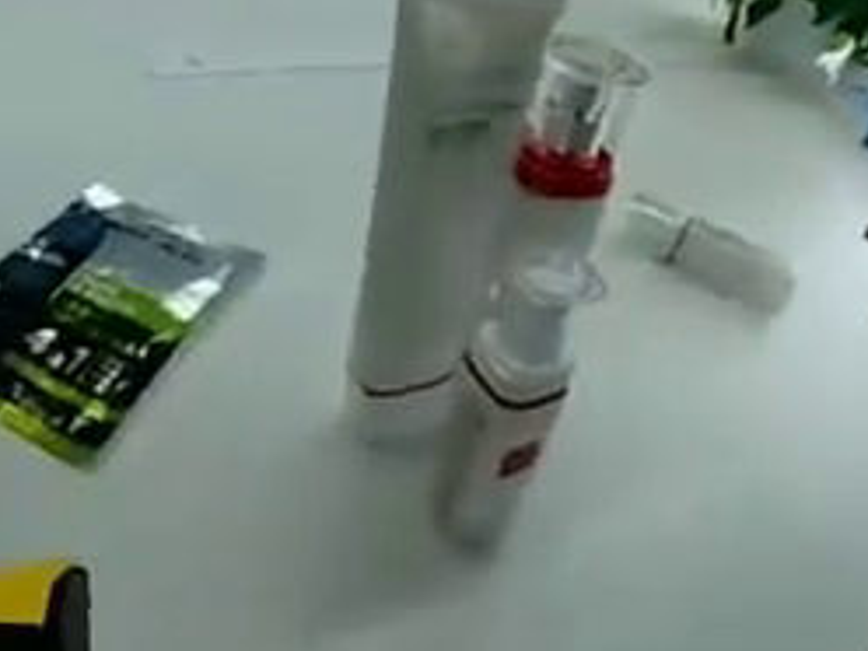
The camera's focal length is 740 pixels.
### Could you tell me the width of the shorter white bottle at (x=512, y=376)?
~3.5 cm.

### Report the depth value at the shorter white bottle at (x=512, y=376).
~21.9 cm.

